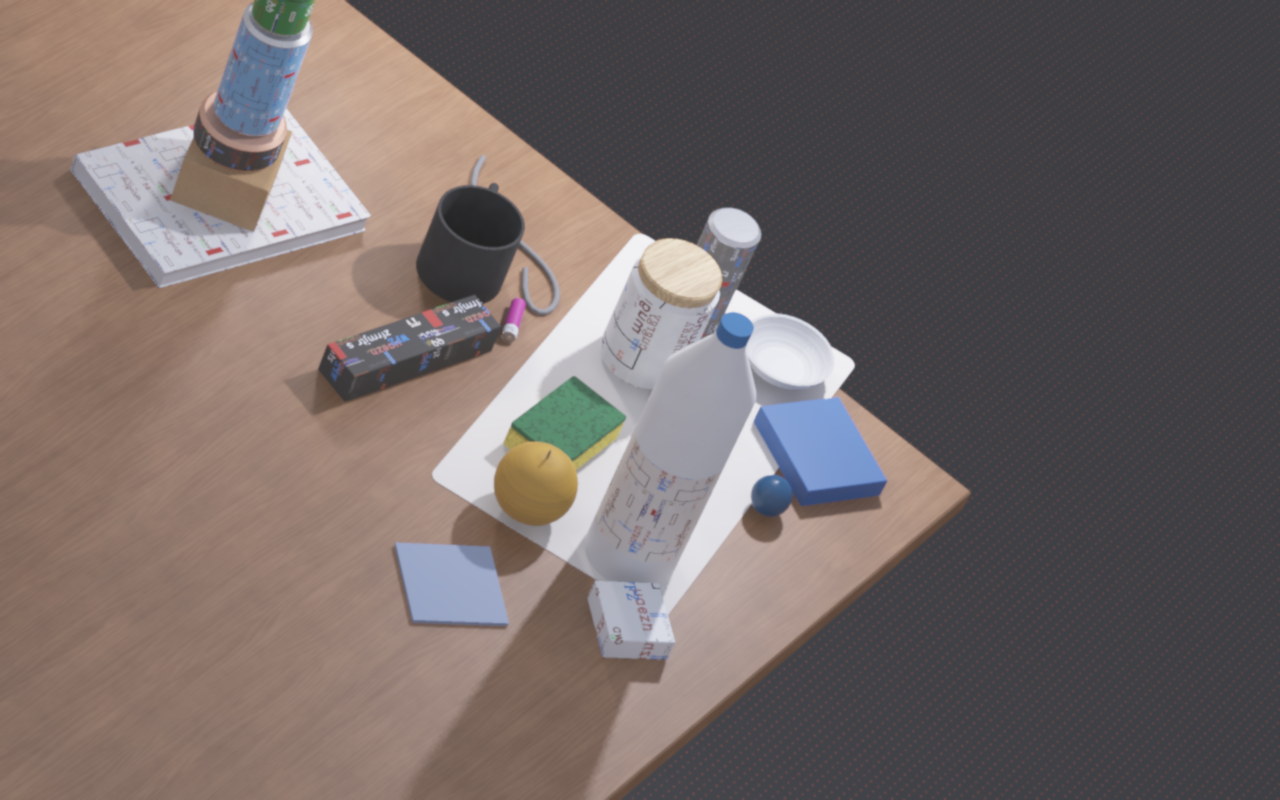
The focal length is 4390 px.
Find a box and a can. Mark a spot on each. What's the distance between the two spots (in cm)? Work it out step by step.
Box: pixel (409, 348), depth ~ 410.1 cm
Can: pixel (259, 77), depth ~ 406.2 cm
Offset in the image plane ~ 28.5 cm
Depth offset = 410.1 - 406.2 = 3.9 cm
Straight-line distance = sqrt(offset in the image plane**2 + depth offset**2) = sqrt(28.5**2 + 3.9**2) = 28.8 cm
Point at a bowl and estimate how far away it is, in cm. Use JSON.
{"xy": [789, 352], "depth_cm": 431.0}
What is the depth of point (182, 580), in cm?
386.3
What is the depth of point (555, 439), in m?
4.084
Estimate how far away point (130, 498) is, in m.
3.911
